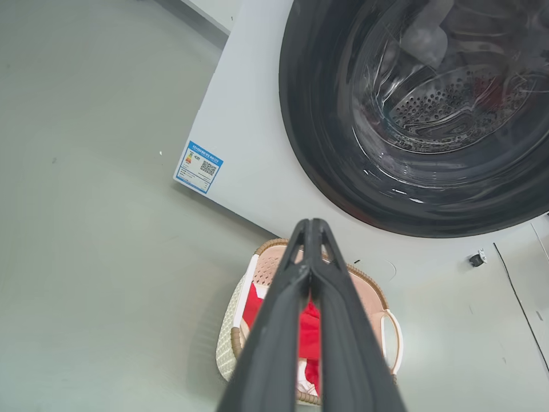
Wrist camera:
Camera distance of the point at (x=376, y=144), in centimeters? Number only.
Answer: 45.4
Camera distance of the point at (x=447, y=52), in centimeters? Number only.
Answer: 37.0
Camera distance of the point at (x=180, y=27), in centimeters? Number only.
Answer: 110.4
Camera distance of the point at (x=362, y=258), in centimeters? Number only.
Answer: 62.5
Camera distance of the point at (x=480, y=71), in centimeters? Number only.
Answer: 37.1
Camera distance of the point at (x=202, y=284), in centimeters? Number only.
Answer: 54.0
